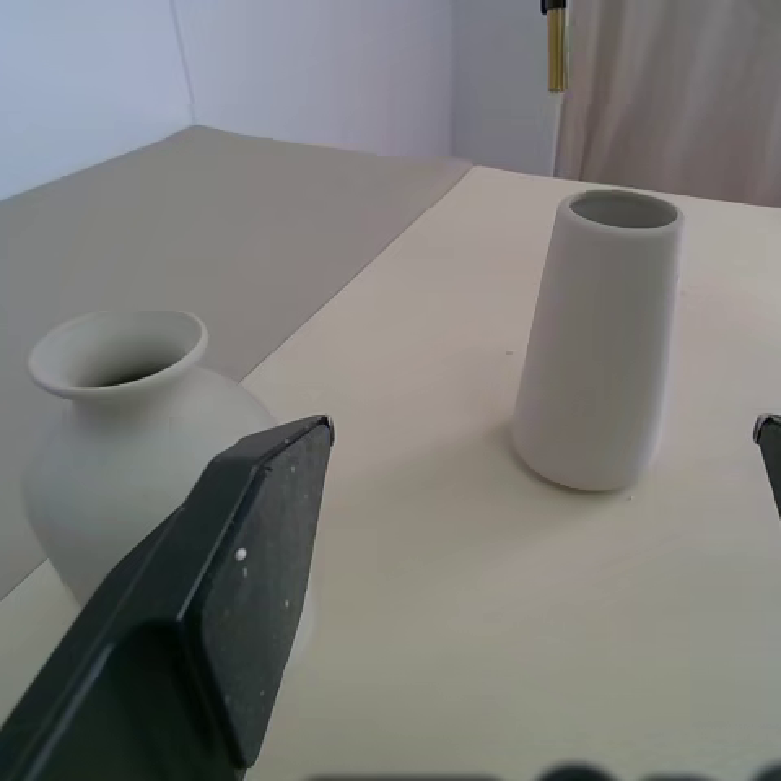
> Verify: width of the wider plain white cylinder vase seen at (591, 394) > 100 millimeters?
no
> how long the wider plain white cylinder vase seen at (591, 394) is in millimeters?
146 millimeters
